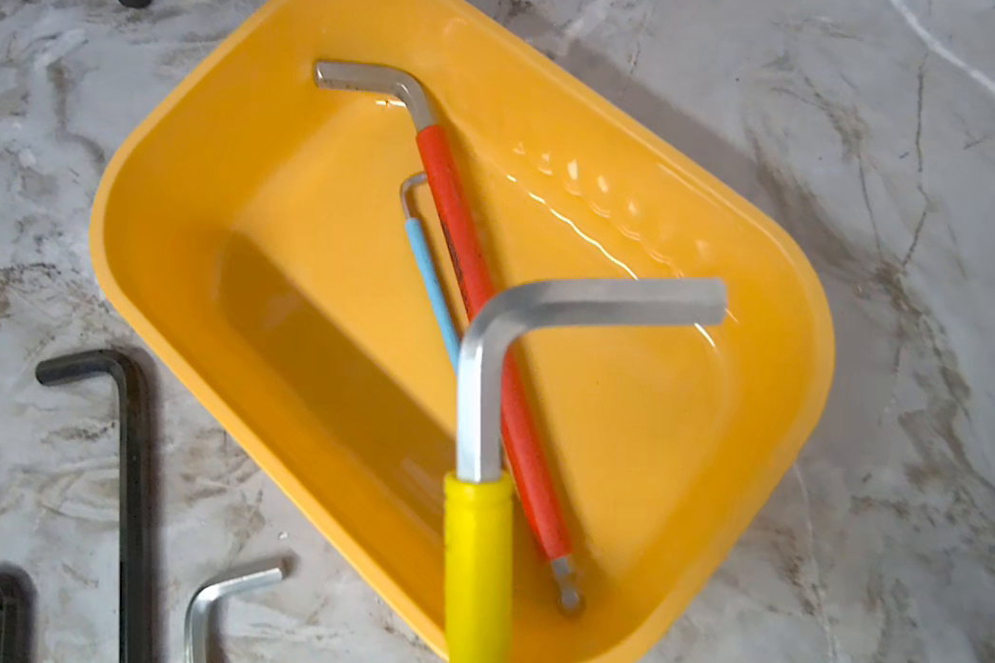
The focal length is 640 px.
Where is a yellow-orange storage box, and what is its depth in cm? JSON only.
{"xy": [214, 85], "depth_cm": 24.9}
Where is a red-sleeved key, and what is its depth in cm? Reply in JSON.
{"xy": [475, 261], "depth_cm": 26.7}
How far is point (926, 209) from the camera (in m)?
0.272
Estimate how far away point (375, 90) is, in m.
0.287
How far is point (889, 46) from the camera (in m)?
0.294
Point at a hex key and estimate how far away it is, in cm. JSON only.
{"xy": [478, 569], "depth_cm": 8.6}
